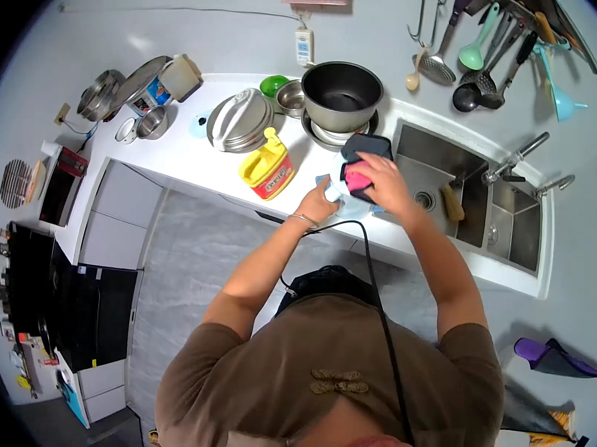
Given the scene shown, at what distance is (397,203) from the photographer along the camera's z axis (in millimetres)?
414

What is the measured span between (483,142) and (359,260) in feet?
3.73

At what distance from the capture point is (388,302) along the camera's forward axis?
125.9cm

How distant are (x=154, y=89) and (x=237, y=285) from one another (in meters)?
1.09

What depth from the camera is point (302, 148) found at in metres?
0.78

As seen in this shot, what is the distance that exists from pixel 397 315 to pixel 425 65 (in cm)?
130.0

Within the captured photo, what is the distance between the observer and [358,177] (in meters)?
0.46

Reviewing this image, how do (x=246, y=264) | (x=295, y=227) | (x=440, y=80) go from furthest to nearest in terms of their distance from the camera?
1. (x=440, y=80)
2. (x=295, y=227)
3. (x=246, y=264)

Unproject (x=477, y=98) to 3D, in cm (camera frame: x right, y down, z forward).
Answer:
(52.3, -38.7, 45.3)

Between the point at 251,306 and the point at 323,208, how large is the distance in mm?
245

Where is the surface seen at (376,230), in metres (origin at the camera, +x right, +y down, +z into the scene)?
(0.245, 0.022, 0.698)

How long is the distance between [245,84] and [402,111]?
71.6 centimetres

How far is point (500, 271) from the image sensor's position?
56.3cm

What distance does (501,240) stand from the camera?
2.469 ft

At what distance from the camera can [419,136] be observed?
934mm

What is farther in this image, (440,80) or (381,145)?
(440,80)

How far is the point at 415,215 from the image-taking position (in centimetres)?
39.3

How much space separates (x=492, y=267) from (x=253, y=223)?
4.438 feet

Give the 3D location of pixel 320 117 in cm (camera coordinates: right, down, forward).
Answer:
(5.8, -31.1, 61.8)

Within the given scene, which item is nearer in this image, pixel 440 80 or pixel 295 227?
pixel 295 227

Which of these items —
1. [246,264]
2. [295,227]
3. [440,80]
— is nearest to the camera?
[246,264]

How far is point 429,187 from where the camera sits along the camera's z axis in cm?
91.2
